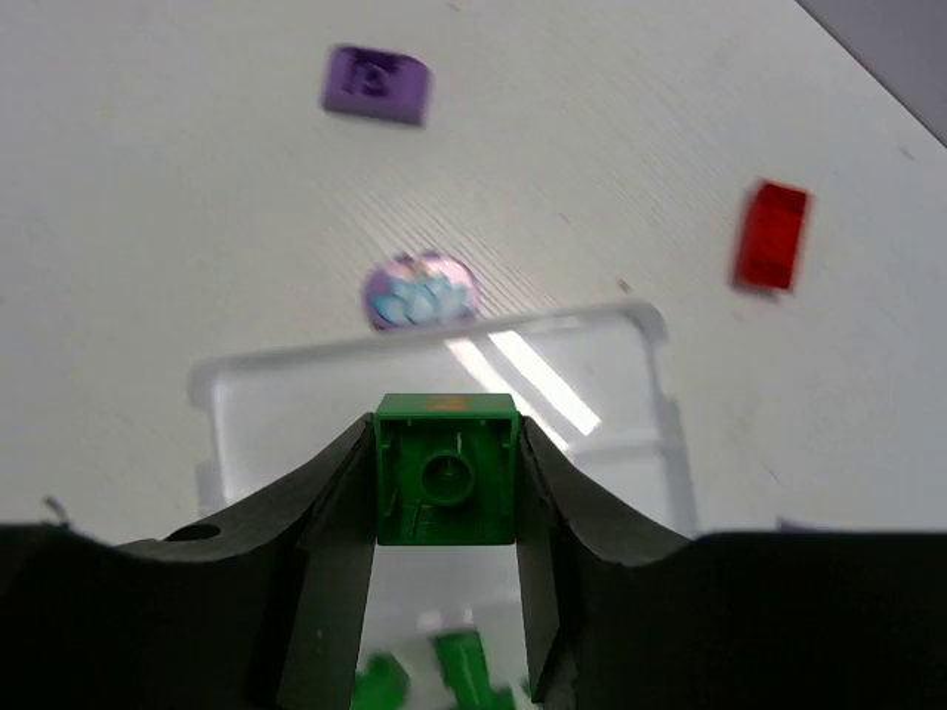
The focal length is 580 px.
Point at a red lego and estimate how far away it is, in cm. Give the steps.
Pixel: (777, 207)
Endpoints: (761, 287), (781, 185)
Span in pixels = √((781 − 761)² + (287 − 185)²) = 104 px
Actual span ≈ 6.4 cm
Depth = focal length × actual span ÷ span in pixels = 580 × 6.4 ÷ 104 = 35.7 cm
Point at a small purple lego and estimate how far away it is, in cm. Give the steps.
Pixel: (370, 82)
Endpoints: (328, 76), (428, 92)
Span in pixels = √((428 − 328)² + (92 − 76)²) = 101 px
Actual span ≈ 6.1 cm
Depth = focal length × actual span ÷ span in pixels = 580 × 6.1 ÷ 101 = 35.0 cm
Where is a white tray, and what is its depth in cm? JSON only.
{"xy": [577, 369], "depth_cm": 34.6}
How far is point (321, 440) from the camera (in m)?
0.339
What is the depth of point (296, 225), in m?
0.350
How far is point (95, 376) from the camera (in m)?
0.339
